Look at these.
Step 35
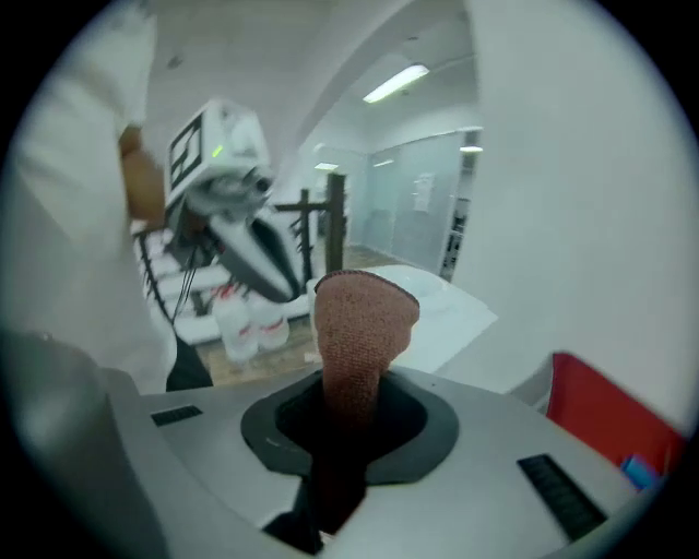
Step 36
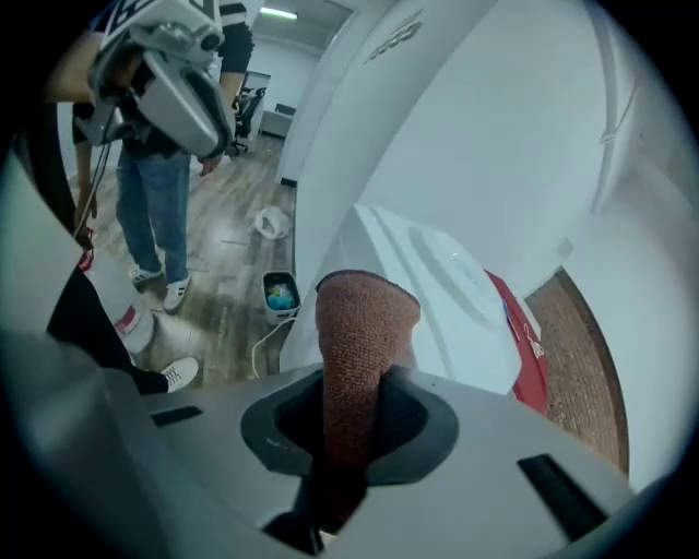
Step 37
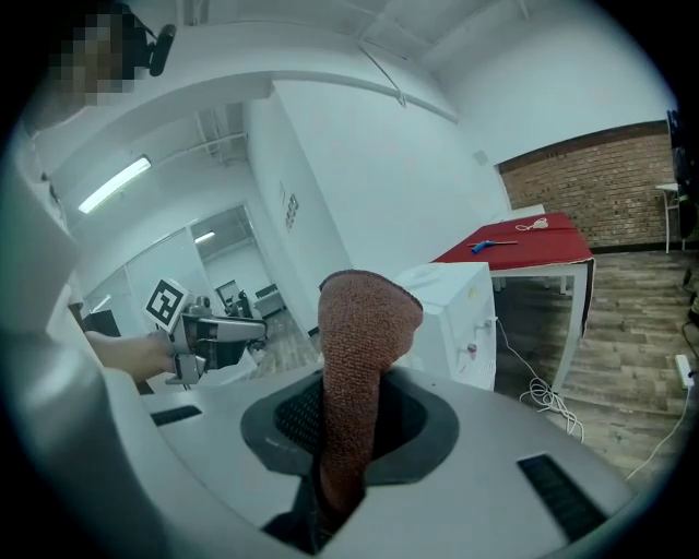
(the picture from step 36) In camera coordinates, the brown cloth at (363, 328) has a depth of 8 centimeters.
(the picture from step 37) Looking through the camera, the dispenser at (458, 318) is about 33 centimeters away.
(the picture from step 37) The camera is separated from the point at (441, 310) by 31 centimeters.
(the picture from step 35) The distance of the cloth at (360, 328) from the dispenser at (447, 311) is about 22 centimeters.
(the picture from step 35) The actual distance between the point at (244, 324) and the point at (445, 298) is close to 128 centimeters.
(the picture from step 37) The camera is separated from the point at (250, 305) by 313 centimeters.
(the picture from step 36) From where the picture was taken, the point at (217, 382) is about 55 centimeters away.
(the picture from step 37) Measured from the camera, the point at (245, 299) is 305 centimeters away.
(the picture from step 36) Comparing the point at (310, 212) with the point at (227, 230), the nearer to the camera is the point at (310, 212).
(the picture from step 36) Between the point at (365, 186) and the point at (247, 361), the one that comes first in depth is the point at (365, 186).
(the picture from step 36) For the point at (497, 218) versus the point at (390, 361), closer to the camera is the point at (390, 361).
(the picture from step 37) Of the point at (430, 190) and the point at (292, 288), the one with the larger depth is the point at (292, 288).
